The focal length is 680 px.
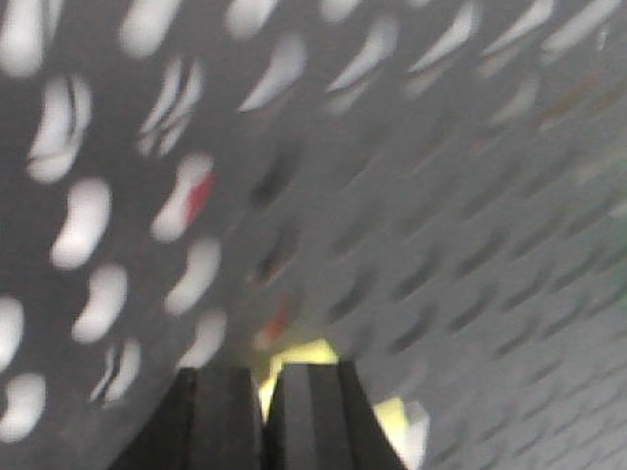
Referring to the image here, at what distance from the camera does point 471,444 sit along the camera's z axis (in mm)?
191

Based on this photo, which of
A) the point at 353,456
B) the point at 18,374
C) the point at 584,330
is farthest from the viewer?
the point at 584,330

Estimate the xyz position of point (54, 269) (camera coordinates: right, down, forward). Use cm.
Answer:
(-4.0, 0.5, 10.3)

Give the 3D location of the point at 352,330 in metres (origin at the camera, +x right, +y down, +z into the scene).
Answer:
(0.008, 0.020, 0.144)

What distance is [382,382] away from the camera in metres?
0.157

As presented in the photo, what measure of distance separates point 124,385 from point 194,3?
67 mm

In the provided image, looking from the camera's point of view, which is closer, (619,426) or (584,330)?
(584,330)

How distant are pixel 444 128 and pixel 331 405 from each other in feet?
0.201

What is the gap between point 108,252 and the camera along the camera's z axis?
0.107m

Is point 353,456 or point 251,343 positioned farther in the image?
point 251,343

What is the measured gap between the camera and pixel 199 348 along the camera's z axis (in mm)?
125

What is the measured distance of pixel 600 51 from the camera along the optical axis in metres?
0.144

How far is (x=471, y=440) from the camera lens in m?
0.190

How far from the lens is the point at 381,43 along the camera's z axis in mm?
116

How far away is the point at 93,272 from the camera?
0.107 m

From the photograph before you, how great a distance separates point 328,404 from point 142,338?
0.039 metres

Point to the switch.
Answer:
[309, 356]

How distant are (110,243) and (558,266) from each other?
113 mm
